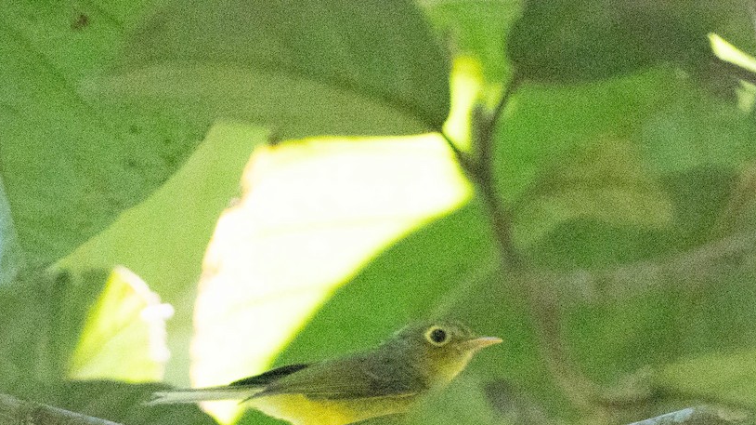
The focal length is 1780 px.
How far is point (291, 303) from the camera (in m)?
0.52
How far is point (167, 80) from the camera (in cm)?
37.8
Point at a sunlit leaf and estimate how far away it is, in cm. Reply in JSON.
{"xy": [308, 242], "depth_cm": 52.6}
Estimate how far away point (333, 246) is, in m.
0.52
